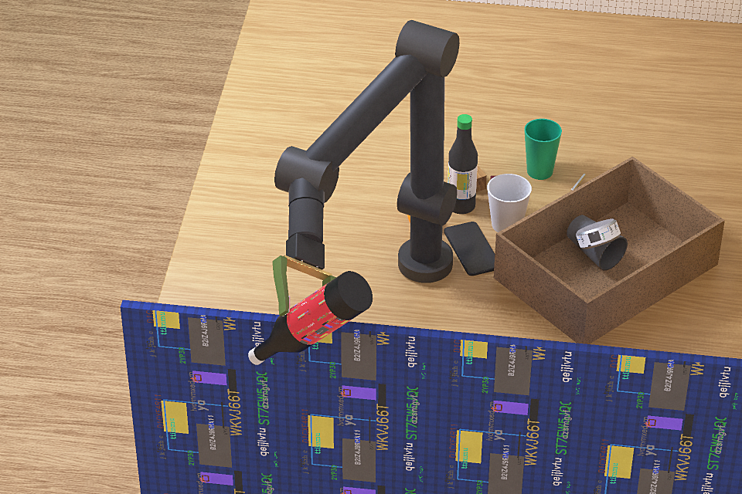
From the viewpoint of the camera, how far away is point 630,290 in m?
4.032

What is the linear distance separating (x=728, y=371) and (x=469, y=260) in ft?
2.216

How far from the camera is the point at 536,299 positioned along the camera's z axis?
408.6cm

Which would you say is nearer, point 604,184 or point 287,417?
point 287,417

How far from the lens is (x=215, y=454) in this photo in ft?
13.377

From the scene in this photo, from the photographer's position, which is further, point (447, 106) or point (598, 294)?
point (447, 106)

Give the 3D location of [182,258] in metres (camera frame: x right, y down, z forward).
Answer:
(-0.386, 0.023, 4.222)

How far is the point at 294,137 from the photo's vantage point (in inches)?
177.68

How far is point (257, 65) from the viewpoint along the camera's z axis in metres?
4.706

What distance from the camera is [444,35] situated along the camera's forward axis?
378.4cm

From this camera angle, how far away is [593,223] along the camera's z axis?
13.751 ft

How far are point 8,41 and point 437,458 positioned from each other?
253.0 centimetres

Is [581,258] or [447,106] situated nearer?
[581,258]

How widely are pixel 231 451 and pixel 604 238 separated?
0.846 meters

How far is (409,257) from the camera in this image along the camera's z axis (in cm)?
417.3

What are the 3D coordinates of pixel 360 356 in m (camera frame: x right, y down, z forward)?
(-0.019, 0.203, 3.840)

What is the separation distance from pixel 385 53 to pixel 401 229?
0.610 metres

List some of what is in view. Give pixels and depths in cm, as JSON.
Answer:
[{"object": "can", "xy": [598, 234], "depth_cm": 407.1}, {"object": "bottle", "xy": [464, 166], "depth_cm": 423.8}]
